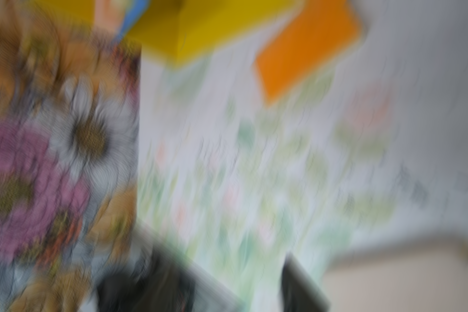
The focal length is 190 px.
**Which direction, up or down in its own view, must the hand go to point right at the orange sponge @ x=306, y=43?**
up

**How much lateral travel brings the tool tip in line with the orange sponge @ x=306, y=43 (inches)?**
3.6 to the right

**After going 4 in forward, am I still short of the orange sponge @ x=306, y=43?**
Yes

